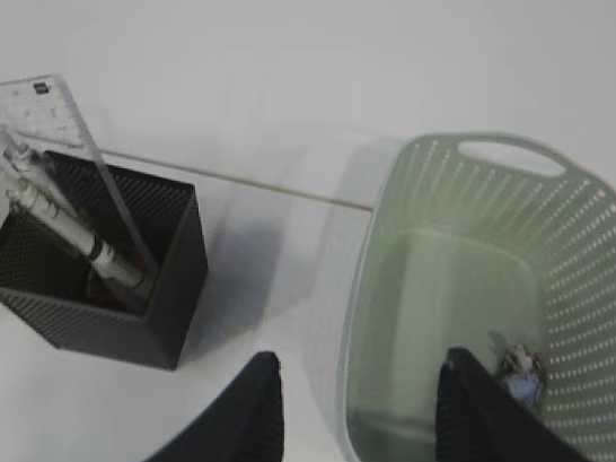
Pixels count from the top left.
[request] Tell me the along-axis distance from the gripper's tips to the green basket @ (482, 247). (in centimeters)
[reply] Approximately 26.9 cm.
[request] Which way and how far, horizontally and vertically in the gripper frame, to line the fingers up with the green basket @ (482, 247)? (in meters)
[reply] Move 0.096 m right and 0.094 m down.
